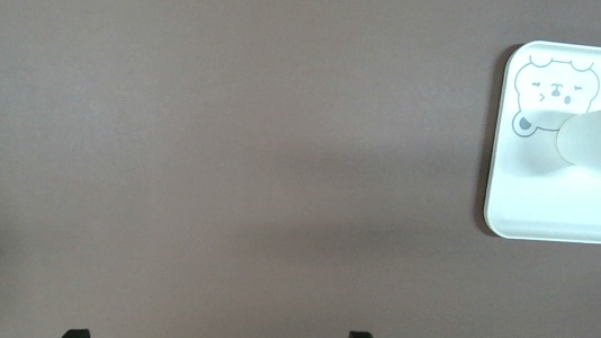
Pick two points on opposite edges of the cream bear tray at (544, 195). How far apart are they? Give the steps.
True size ≈ 22.5 cm
Edge pixels: (544, 42), (544, 239)
Apparent size = 239 − 42 = 197 px
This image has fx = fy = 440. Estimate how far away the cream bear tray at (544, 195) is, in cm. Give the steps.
Distance = focal length × true size / apparent size = 440 × 22.5 / 197 = 50.3 cm
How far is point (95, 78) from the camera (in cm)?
45.2
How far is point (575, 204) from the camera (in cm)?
51.1
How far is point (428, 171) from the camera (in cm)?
49.5
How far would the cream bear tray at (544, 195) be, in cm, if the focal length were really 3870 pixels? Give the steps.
Distance = focal length × true size / apparent size = 3870 × 22.5 / 197 = 442.0 cm
